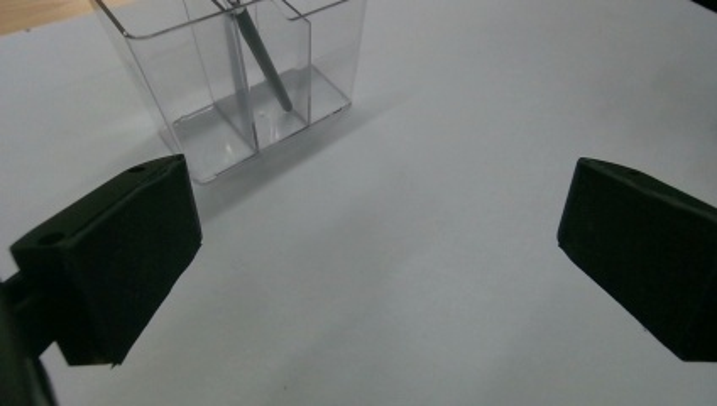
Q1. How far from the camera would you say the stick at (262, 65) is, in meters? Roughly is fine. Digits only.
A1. 0.19

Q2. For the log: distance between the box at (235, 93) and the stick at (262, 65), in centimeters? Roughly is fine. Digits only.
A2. 2

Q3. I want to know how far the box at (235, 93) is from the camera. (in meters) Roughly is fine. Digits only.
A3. 0.19

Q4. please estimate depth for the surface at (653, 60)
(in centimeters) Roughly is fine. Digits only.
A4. 35

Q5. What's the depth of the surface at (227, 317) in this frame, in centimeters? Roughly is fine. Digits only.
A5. 18

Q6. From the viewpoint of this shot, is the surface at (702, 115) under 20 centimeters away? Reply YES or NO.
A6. NO

